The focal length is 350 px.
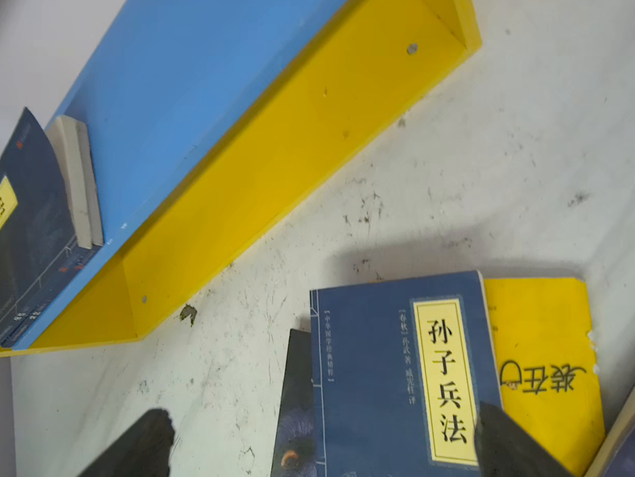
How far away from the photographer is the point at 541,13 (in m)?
0.259

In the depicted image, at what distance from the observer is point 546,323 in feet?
0.731

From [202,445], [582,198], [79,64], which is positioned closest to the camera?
[582,198]

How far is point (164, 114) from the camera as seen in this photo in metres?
0.260

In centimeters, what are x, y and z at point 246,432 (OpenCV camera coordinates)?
(-7.3, 18.4, 36.2)

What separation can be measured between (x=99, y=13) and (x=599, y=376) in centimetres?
58.4

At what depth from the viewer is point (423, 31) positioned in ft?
0.973

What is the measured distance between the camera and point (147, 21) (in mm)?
292

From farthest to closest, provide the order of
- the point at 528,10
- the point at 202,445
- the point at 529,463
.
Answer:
1. the point at 202,445
2. the point at 528,10
3. the point at 529,463

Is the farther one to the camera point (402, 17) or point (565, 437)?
point (402, 17)

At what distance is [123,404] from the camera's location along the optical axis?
0.484 m

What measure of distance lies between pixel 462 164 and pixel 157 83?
0.823 ft

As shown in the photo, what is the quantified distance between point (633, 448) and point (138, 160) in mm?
355

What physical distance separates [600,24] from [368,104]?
6.80 inches

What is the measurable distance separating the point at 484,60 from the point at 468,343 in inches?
8.21

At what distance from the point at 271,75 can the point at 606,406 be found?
0.279 metres

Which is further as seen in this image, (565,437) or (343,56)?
(343,56)

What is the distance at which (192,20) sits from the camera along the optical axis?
0.256 meters

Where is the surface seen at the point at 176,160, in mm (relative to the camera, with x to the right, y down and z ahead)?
(-100, -52, 245)

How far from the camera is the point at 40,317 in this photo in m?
0.327

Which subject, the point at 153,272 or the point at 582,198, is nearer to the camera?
the point at 582,198

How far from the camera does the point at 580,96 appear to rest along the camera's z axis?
0.787ft

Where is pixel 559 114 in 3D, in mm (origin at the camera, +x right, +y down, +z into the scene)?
(173, -84, 246)
